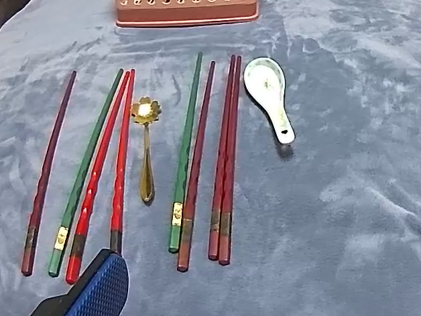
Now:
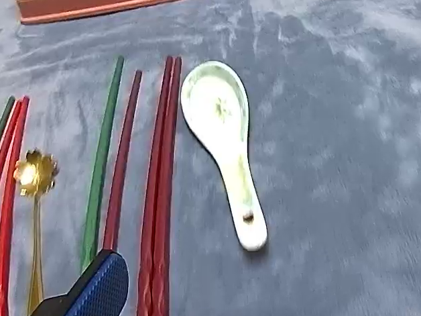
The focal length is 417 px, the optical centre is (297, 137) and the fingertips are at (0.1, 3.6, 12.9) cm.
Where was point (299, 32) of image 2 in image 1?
[316, 48]
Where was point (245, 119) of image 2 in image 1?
[282, 90]
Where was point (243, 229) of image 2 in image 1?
[281, 136]
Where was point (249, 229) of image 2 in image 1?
[284, 136]
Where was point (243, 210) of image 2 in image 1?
[281, 128]
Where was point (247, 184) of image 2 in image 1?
[283, 118]
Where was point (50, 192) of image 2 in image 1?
[156, 122]
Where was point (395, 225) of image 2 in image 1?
[364, 147]
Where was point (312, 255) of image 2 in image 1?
[317, 157]
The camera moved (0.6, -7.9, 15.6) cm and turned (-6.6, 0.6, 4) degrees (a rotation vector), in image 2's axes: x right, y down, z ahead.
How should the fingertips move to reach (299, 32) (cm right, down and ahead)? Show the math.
Match in image 1: (316, 48)
Lens distortion: small
Corrected for the turn = (316, 48) rotated by (6.6, -0.6, -4) degrees = (304, -5)
Parallax in y = -5 - 32 = -37 px
Pixels from centre = -5 - 137 = -142 px
Depth = (focal length · move down - pixels from centre · move ahead) / parallax = (417 · (-7.9) - (-142) · 15.6) / (-37) = (-3294.3 - (-2215.2)) / (-37) = -1079.1 / (-37) = 29.2 cm
Right of the camera = (x - centre x) · depth / focal length = (299 - 297) · 29.2 / 417 = 0.1 cm
Down from the camera = (y - centre y) · depth / focal length = (32 - 137) · 29.2 / 417 = -7.4 cm
From the fingertips = (right, down, depth) - fingertips = (0.1, -7.4, 29.2) - (0.1, 3.6, 12.9) = (0.0, -11.0, 16.3) cm
Between the fingers? no
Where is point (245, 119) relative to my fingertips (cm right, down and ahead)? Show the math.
Match in image 1: (282, 90)
Lens distortion: small
Corrected for the turn = (282, 90) rotated by (6.6, -0.6, -4) degrees = (272, 42)
Parallax in y = 42 - 119 = -77 px
Pixels from centre = 42 - 137 = -95 px
Depth = (focal length · move down - pixels from centre · move ahead) / parallax = (417 · (-7.9) - (-95) · 15.6) / (-77) = (-3294.3 - (-1482)) / (-77) = -1812.3 / (-77) = 23.5 cm
Right of the camera = (x - centre x) · depth / focal length = (245 - 297) · 23.5 / 417 = -2.9 cm
Down from the camera = (y - centre y) · depth / focal length = (119 - 137) · 23.5 / 417 = -1.0 cm
From the fingertips = (right, down, depth) - fingertips = (-2.9, -1.0, 23.5) - (0.1, 3.6, 12.9) = (-3.0, -4.6, 10.6) cm
Between the fingers? no
